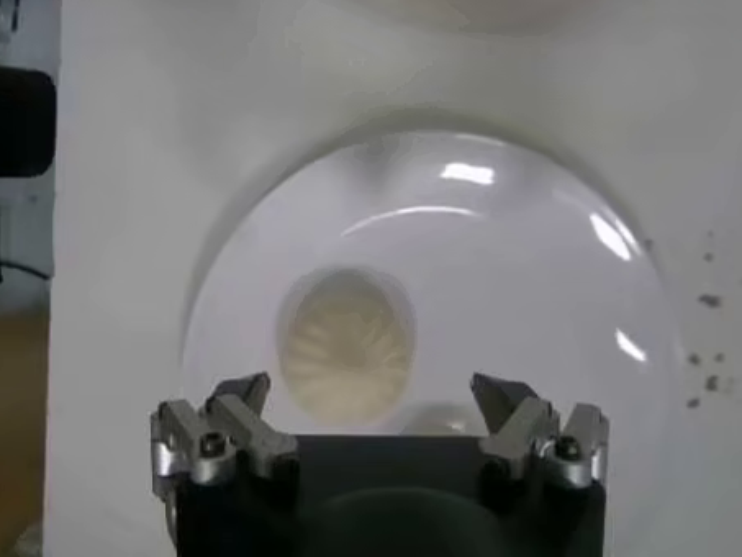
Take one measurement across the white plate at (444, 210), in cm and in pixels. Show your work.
True size ~ 29.2 cm
Opposite edges: (234, 232), (671, 380)
Apparent size = sqrt((671 - 234)**2 + (380 - 232)**2) = 461 px
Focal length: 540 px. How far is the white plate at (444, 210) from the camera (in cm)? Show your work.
Depth = focal length * true size / apparent size = 540 * 29.2 / 461 = 34.2 cm
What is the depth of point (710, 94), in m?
0.369
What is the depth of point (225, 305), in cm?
32.9
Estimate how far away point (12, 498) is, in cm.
106.1
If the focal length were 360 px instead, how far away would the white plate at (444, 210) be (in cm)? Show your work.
Depth = focal length * true size / apparent size = 360 * 29.2 / 461 = 22.8 cm
